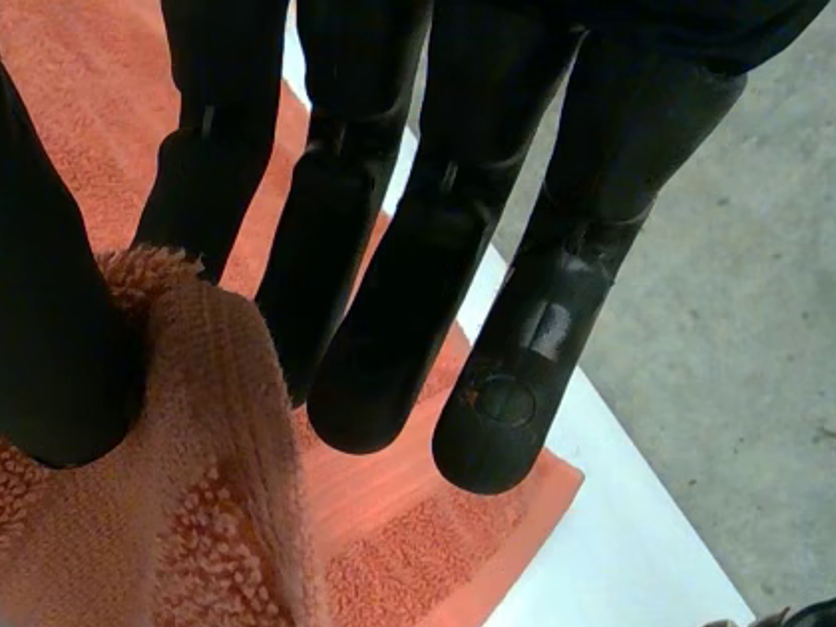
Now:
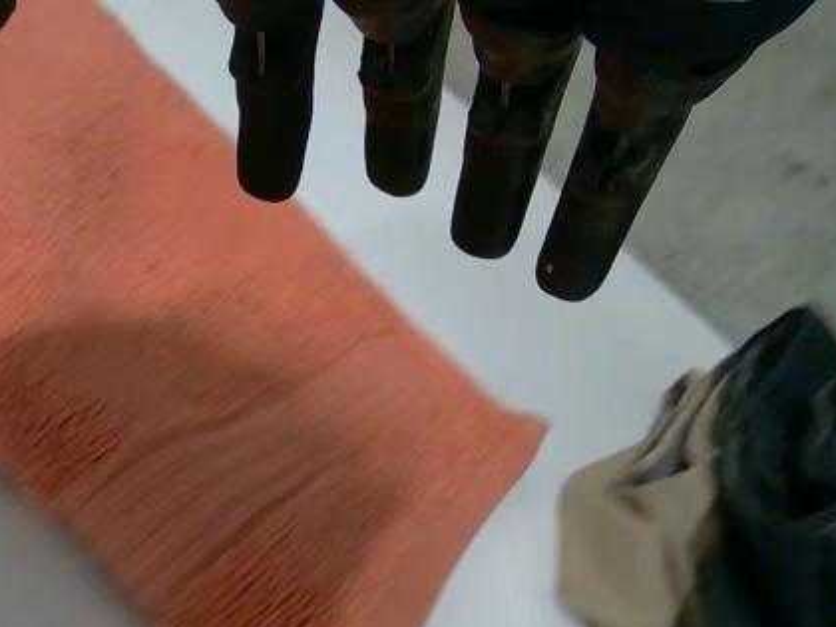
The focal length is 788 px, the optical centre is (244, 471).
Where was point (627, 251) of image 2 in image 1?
[650, 469]
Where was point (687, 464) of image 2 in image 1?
out of view
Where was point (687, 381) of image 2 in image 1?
out of view
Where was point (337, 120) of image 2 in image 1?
hidden
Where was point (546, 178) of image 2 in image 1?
[586, 379]
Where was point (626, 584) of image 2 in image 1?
out of view
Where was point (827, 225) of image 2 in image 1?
out of view
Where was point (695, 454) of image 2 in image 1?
out of view
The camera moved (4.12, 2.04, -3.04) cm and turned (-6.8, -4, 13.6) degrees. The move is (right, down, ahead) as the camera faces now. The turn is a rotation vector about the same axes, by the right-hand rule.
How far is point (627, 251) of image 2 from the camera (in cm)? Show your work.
Match in image 1: (650, 469)
Lens distortion: small
Corrected for the turn = (650, 469) rotated by (6.8, 4, -13.6) degrees = (705, 266)
Parallax in x = 705 - 627 = 78 px
Pixels from centre = 705 - 244 = 461 px
Depth = (focal length * move right - pixels from centre * move ahead) / parallax = (788 * 4.12 - 461 * (-3.04)) / 78 = (3246.56 - (-1401.44)) / 78 = 4648 / 78 = 59.6 cm
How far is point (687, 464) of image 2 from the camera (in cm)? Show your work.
Match in image 1: out of view, so can't triangulate
Depth: about 28.5 cm
